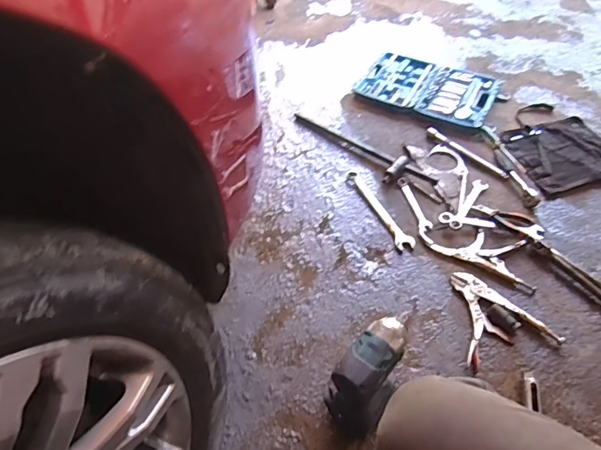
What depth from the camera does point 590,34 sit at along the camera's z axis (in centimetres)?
160.8

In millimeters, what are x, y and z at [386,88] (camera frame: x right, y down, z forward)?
(263, -414, 1372)

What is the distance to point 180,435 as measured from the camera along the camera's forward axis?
510mm

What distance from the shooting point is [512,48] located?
5.143 ft

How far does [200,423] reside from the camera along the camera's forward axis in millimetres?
522

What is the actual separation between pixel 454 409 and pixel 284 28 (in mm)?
1582

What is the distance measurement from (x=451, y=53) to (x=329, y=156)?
682mm

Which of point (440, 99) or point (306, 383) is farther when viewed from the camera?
point (440, 99)

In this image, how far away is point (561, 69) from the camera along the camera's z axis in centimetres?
149.0

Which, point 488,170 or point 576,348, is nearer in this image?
point 576,348

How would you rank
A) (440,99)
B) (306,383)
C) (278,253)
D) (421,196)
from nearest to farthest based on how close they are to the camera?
(306,383), (278,253), (421,196), (440,99)

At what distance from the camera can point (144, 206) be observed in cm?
41.7

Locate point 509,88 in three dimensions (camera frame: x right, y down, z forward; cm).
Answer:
(65.3, -42.7, 140.8)

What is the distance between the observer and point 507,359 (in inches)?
32.76

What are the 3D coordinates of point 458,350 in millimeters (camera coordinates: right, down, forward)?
(299, 236, 849)

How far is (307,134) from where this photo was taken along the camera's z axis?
126.9 centimetres

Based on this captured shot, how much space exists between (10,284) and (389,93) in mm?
1249

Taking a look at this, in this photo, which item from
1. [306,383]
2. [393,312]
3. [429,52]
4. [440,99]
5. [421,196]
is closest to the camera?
[306,383]

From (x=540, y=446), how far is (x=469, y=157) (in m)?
0.911

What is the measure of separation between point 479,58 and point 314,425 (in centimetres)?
132.9

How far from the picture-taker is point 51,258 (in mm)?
299

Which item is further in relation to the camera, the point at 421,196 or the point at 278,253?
the point at 421,196

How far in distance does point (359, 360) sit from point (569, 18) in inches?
67.10
